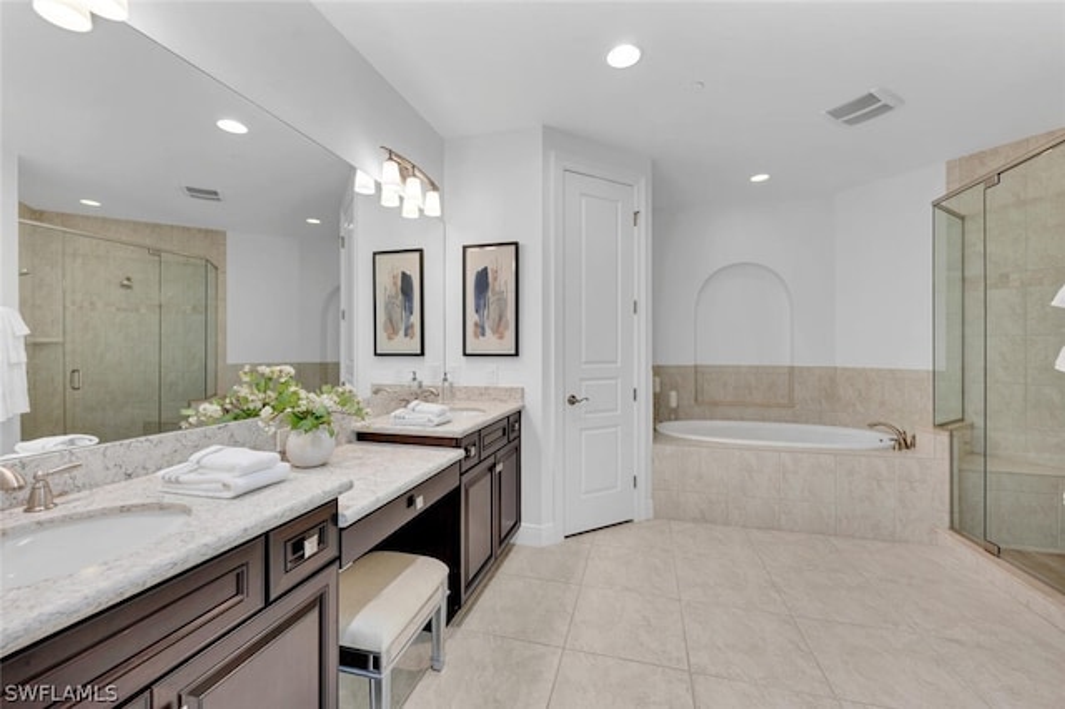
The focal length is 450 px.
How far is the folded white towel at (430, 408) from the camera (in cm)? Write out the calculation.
Edges: (406, 405), (450, 412)
Real span ≈ 21.8 cm
Span in pixels = √((450 − 406)² + (412 − 405)²) = 45 px
Distance = focal length × real span / span in pixels = 450 × 21.8 / 45 = 218.0 cm
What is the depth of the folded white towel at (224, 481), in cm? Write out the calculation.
Edges: (162, 481), (289, 477)
Real span ≈ 30.7 cm
Span in pixels = √((289 − 162)² + (481 − 477)²) = 127 px
Distance = focal length × real span / span in pixels = 450 × 30.7 / 127 = 108.8 cm
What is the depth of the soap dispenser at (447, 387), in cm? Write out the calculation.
Edges: (447, 370), (447, 404)
Real span ≈ 21.7 cm
Span in pixels = 404 − 370 = 34 px
Distance = focal length × real span / span in pixels = 450 × 21.7 / 34 = 287.2 cm
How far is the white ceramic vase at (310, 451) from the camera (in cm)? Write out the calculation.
Edges: (284, 448), (335, 448)
Real span ≈ 17.2 cm
Span in pixels = 335 − 284 = 51 px
Distance = focal length × real span / span in pixels = 450 × 17.2 / 51 = 151.8 cm
